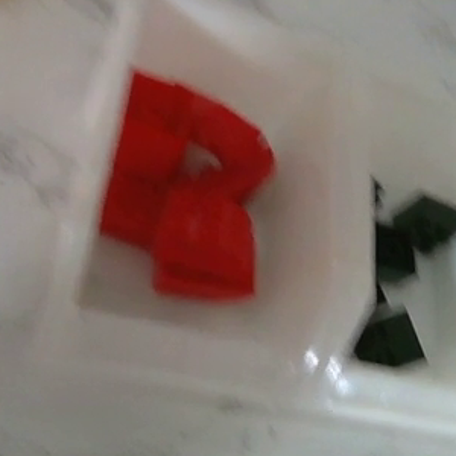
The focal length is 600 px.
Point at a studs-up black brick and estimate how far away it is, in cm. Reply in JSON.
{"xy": [427, 221], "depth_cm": 35.9}
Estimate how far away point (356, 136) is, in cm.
29.5
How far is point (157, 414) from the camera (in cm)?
28.2
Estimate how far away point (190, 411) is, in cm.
28.9
